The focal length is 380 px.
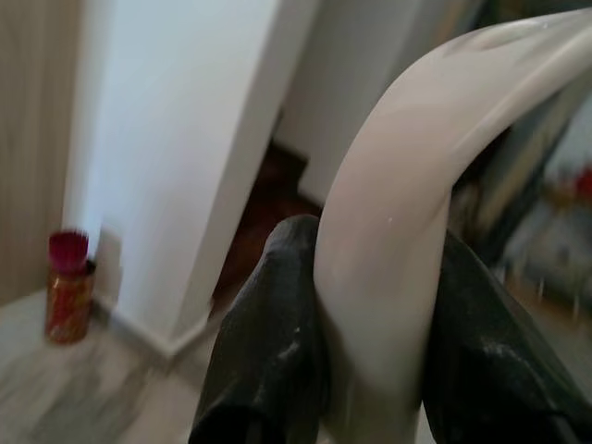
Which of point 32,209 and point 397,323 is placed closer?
point 397,323

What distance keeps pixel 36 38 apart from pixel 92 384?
2.571ft

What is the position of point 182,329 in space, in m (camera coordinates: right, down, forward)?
(-0.294, 0.292, 0.967)

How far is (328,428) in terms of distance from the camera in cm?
6.8

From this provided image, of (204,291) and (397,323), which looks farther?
(204,291)

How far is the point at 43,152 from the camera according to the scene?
865 mm

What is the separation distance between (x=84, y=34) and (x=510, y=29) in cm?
98.1

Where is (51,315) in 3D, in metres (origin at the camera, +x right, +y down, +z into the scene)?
(-0.591, 0.238, 0.895)

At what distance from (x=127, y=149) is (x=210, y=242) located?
0.930 ft

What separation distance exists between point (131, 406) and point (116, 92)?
72.8cm

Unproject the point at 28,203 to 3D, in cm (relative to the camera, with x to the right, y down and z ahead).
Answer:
(-64.5, -3.3, 89.1)

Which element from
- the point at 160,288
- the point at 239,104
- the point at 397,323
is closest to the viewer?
the point at 397,323

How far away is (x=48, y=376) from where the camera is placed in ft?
2.861

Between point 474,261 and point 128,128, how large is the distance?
0.886m

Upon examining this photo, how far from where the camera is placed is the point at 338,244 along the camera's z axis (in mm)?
59

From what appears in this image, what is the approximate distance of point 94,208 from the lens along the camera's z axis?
3.060 ft

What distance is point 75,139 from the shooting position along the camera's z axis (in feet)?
2.952

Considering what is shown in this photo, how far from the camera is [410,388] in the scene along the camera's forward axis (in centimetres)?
6.3

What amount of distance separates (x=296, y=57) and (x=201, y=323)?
2.404ft

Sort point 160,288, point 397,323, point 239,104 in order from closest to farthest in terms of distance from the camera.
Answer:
point 397,323 → point 239,104 → point 160,288

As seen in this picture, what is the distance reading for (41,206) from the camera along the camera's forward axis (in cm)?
92.4

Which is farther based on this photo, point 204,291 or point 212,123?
point 204,291

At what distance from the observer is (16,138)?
2.644 ft
